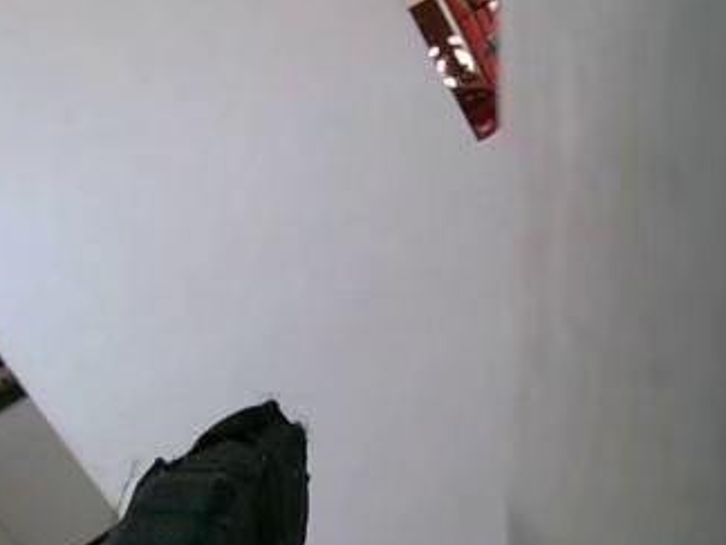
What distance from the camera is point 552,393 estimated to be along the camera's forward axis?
0.06m

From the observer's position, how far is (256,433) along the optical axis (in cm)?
9.5

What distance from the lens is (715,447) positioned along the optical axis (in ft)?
0.17

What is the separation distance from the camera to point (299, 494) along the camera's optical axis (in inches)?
3.85

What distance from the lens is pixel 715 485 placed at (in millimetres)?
51

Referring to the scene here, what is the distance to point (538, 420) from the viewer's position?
59mm

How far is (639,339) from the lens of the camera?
2.03 inches

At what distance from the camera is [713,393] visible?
0.164ft

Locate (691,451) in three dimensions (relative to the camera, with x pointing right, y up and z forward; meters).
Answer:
(0.020, -0.011, 0.051)

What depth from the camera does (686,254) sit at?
0.161 feet

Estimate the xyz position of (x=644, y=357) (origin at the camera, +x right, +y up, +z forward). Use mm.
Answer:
(17, -5, 52)

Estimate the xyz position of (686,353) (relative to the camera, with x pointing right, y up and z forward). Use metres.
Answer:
(0.019, -0.005, 0.050)
